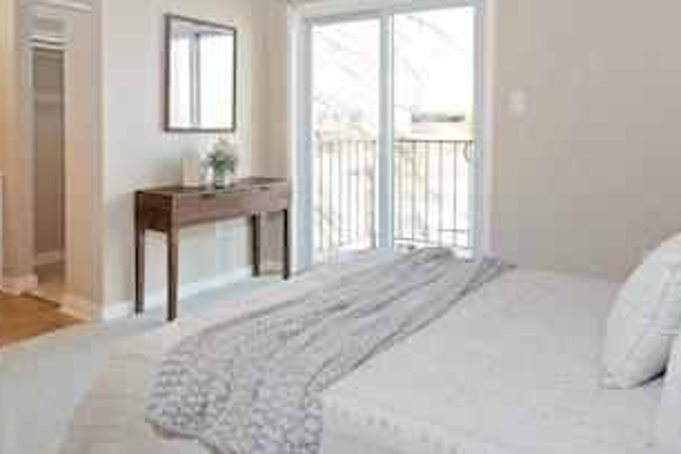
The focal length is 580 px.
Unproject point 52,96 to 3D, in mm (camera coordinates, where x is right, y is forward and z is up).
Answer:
(-2475, 4977, 1143)

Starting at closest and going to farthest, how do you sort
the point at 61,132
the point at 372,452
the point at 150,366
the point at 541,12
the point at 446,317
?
1. the point at 372,452
2. the point at 150,366
3. the point at 446,317
4. the point at 541,12
5. the point at 61,132

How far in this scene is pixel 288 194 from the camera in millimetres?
4322

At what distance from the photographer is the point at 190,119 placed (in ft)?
13.1

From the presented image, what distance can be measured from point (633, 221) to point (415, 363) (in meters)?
2.17

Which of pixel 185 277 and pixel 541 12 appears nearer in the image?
pixel 541 12

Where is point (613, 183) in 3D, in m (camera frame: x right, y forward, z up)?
(1.53, 3.21, 0.25)

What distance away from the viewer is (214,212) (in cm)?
377

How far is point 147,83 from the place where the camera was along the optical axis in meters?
3.68

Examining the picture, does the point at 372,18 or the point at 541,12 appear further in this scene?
the point at 372,18

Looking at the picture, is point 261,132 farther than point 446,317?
Yes

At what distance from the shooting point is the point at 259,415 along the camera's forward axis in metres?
1.39

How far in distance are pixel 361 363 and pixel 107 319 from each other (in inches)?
100

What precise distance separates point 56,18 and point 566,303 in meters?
4.62

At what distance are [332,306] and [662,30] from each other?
2392 mm

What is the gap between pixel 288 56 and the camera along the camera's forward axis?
14.3ft

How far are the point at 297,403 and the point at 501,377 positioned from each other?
0.50 m

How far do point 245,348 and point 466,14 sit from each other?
9.39 ft

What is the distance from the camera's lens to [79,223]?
3.74 m

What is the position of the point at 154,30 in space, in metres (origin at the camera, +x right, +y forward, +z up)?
(-1.20, 3.66, 1.29)

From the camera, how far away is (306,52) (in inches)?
173

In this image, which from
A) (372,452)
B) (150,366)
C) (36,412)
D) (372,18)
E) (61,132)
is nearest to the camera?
(372,452)

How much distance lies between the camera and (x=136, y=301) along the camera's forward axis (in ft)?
12.2
